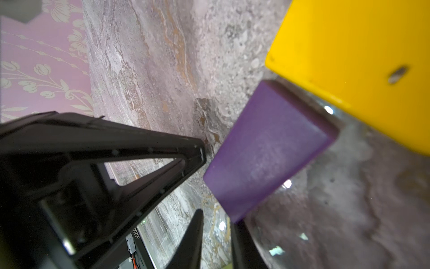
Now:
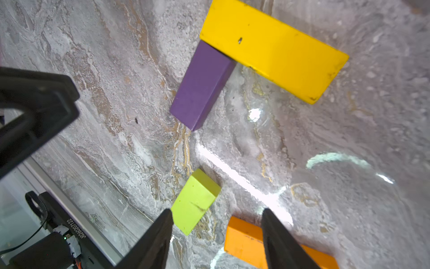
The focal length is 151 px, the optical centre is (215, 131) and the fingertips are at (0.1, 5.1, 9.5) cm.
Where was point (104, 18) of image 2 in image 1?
[143, 31]
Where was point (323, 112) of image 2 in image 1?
out of view
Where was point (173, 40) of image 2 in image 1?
[219, 57]
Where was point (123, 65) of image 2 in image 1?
[161, 88]
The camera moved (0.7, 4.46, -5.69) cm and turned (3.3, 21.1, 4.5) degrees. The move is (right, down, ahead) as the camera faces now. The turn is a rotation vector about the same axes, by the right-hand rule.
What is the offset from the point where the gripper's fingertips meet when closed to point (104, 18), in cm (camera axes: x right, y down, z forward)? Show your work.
Match in image 1: (143, 31)
Lens distortion: small
With the camera's turn undone = (143, 31) rotated by (-3.3, -21.1, -4.5) degrees = (50, 24)
Parallax in x = 50 − 104 = -54 px
Pixels from centre = 50 − 215 = -165 px
Depth = (focal length × move right − pixels from centre × move ahead) ÷ parallax = (151 × 0.7 − (-165) × (-5.69)) ÷ (-54) = (105.7 − 938.85) ÷ (-54) = -833.15 ÷ (-54) = 15.4 cm
Right of the camera ≈ -11.4 cm
Down from the camera ≈ -10.8 cm
Offset = (right, down, depth) − fingertips = (-11.4, -10.8, 15.4) − (0.1, 5.1, 9.5) = (-11.5, -15.9, 5.9) cm
Would the fingertips close on that exact spot? no
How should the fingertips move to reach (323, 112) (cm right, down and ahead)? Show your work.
Match in image 1: out of view, so can't triangulate
Depth by eye ≈ 10.5 cm
Right of the camera = (x − centre x) × depth ÷ focal length = (323 − 215) × 10.5 ÷ 151 = 7.5 cm
Down from the camera = (y − centre y) × depth ÷ focal length = (112 − 131) × 10.5 ÷ 151 = -1.3 cm
Offset = (right, down, depth) − fingertips = (7.5, -1.3, 10.5) − (0.1, 5.1, 9.5) = (7.4, -6.4, 1.0) cm
Would the fingertips close on that exact spot? no
